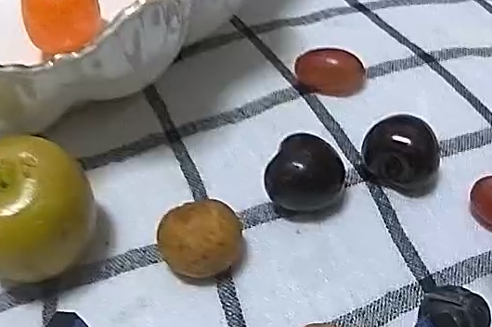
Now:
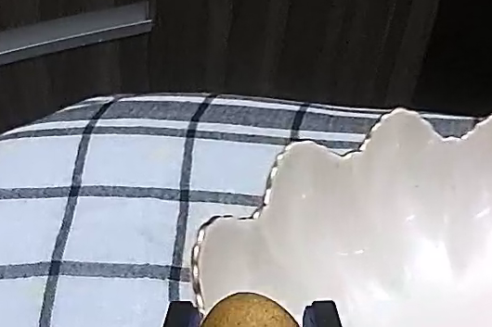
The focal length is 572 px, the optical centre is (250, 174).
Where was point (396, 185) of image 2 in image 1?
out of view
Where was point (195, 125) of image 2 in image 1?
out of view
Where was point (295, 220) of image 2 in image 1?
out of view
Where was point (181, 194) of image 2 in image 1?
out of view
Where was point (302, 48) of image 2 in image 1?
out of view
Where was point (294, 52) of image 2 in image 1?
out of view
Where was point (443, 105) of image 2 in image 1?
out of view
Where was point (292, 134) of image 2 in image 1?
out of view
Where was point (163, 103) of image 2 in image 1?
out of view
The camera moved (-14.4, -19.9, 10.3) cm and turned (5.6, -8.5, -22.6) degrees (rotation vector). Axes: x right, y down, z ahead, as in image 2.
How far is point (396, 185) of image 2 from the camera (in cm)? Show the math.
In image 1: out of view, so can't triangulate
Depth: about 27.0 cm
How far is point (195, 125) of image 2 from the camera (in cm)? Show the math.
In image 1: out of view, so can't triangulate
Depth: about 35.5 cm
